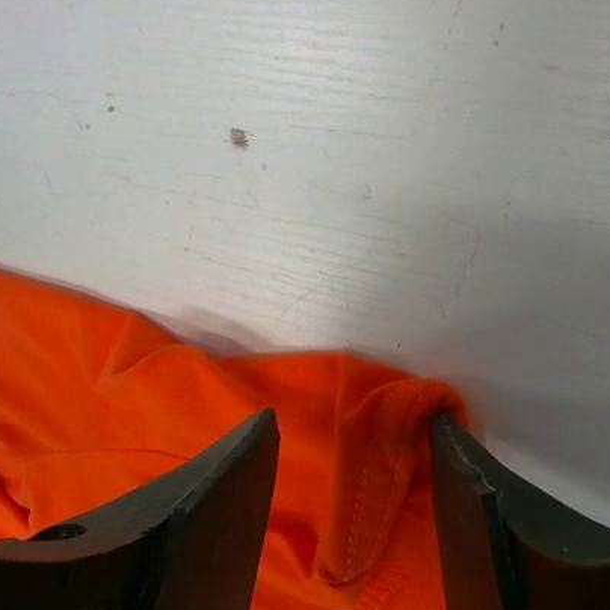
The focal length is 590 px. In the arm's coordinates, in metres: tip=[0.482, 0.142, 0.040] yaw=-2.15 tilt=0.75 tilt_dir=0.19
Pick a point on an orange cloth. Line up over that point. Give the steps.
Orange cloth: at (43, 400)
Going straight down, the gripper lands at: (367, 416)
Offset right in the image ≈ -0.182 m
Offset up in the image ≈ -0.045 m (as if seen from straight overhead; perspective puts the point's pixel above the landing spot)
Image right, in the arm's axes = (cos(yaw), sin(yaw)) = (cos(-2.15), sin(-2.15)) = (-0.547, -0.837)
Image up, in the arm's axes = (-sin(yaw), cos(yaw)) = (0.837, -0.547)
Move = offset right × image right + offset up × image up = -0.182 × (-0.547, -0.837) + (-0.045) × (0.837, -0.547) = (0.062, 0.177) m
New position = tip + move = (0.482, 0.142) + (0.062, 0.177) = (0.544, 0.319) m
Distance to move = √(0.062² + 0.177²) = 0.188 m
Lined up before moving (within 0.02 m)? 0.188 ≥ 0.02, so no
